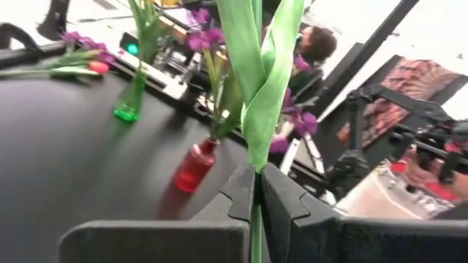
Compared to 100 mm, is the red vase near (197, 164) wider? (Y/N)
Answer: N
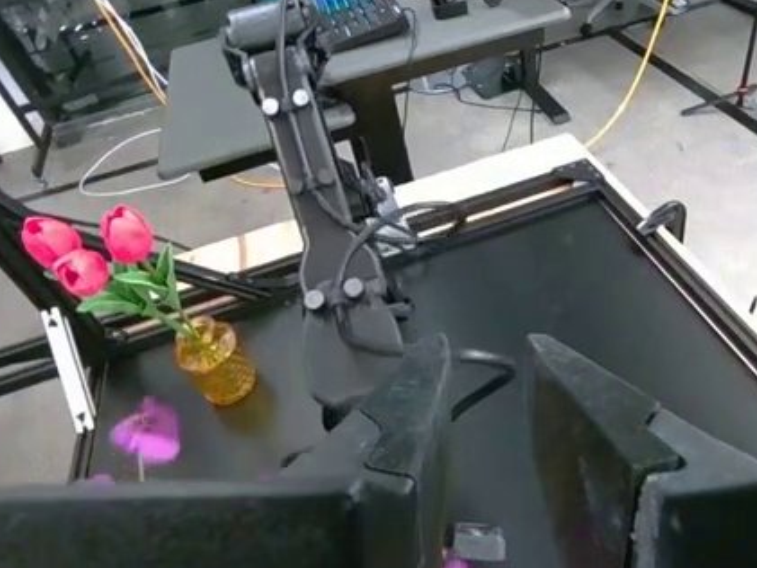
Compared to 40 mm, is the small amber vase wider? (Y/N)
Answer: Y
